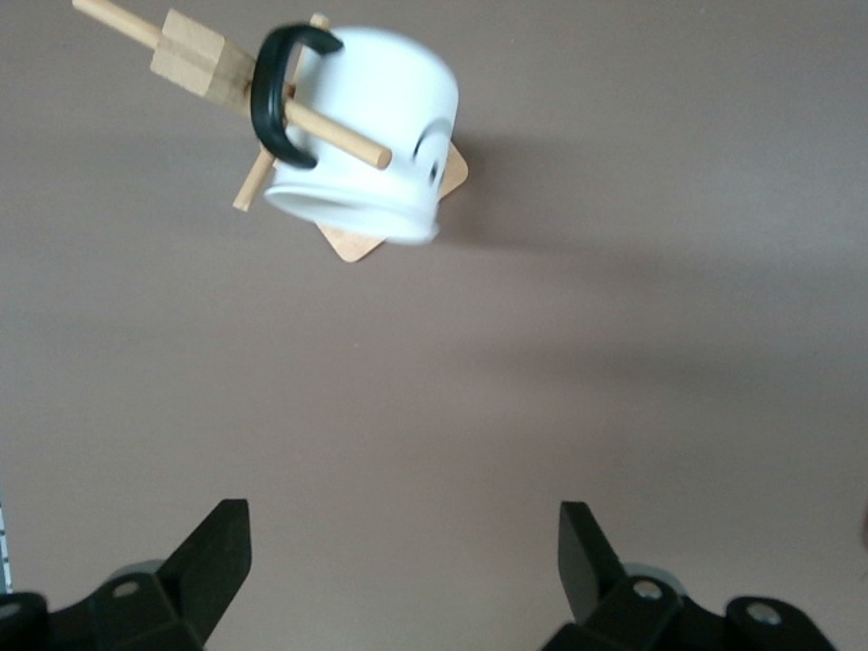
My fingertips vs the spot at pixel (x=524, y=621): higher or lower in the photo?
higher
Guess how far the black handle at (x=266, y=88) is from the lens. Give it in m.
0.229
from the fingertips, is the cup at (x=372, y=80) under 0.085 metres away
no
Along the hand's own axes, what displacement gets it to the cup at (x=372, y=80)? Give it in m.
left: 0.021; up: 0.173; forward: 0.100
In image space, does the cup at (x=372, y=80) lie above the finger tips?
yes
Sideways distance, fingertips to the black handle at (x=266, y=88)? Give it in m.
left: 0.065
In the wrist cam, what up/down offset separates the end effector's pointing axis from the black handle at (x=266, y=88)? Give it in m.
up: 0.162
